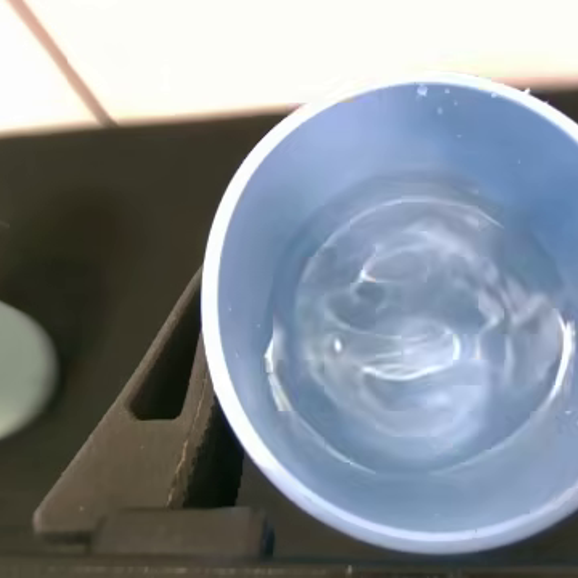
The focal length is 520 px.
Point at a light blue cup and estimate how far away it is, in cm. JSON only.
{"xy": [451, 126], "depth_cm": 9.3}
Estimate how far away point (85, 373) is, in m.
0.26
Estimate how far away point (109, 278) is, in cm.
27.8
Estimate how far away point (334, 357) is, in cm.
11.0
